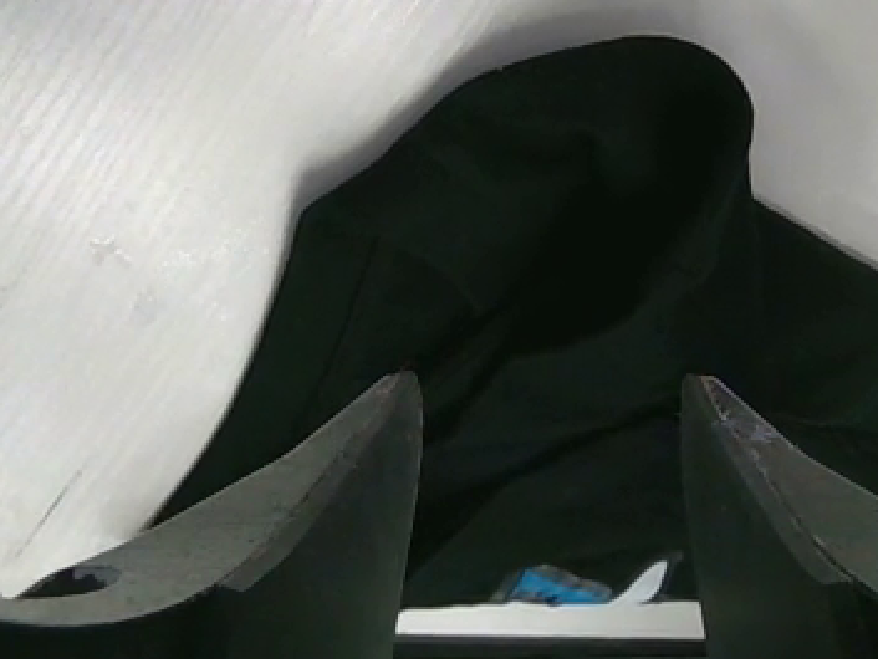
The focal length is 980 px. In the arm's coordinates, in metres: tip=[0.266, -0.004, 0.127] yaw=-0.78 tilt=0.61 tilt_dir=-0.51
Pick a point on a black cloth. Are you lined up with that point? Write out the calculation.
Black cloth: pixel (560, 249)
Spot straight below the gripper: (266, 72)
Error right in the picture ~ 0.072 m
Error up in the picture ~ -0.080 m
Picture right, in the arm's axes = (cos(yaw), sin(yaw)) = (cos(-0.78), sin(-0.78)) = (0.711, -0.703)
Picture up, in the arm's axes = (-sin(yaw), cos(yaw)) = (0.703, 0.711)
Move = error right * picture right + error up * picture up = 0.072 * (0.711, -0.703) + (-0.080) * (0.703, 0.711) = (-0.005, -0.107) m
Goal = tip + move = (0.266, -0.004) + (-0.005, -0.107) = (0.261, -0.111) m
Length of the move = sqrt((-0.005)**2 + (-0.107)**2) = 0.107 m
Lined up (within 0.02 m)? 0.107 >= 0.02, so no
